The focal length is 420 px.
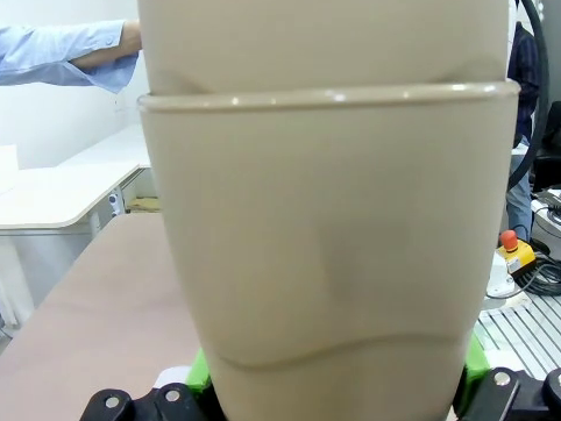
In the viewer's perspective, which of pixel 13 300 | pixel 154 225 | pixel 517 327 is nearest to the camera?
pixel 517 327

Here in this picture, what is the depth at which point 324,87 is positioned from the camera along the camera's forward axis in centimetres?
6.3

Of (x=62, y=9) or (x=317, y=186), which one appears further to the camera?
(x=62, y=9)

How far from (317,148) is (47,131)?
2.476 metres

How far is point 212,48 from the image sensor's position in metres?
0.065

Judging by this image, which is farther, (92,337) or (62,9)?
(62,9)

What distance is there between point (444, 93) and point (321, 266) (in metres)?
0.036

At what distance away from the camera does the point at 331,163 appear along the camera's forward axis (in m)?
0.065

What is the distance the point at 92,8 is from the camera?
2.576 metres

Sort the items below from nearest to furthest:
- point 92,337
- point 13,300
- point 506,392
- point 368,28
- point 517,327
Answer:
point 368,28 → point 506,392 → point 92,337 → point 517,327 → point 13,300

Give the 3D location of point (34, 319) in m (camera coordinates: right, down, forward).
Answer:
(-0.393, 0.175, 0.581)

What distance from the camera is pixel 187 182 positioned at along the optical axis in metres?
0.074

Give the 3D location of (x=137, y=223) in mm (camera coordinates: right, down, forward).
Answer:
(-332, 32, 947)

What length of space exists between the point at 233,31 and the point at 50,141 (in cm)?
249.0

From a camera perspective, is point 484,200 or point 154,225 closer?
point 484,200

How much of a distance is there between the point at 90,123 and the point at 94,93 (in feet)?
0.797

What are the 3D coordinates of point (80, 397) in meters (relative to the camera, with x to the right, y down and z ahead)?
(-0.241, 0.226, 0.436)

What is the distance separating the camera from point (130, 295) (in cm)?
65.7

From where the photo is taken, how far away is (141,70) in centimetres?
319.3

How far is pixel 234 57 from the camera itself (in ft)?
0.210

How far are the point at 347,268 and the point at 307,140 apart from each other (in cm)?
2.4

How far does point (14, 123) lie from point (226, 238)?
2192mm

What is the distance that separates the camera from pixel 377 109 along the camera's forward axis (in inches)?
2.44
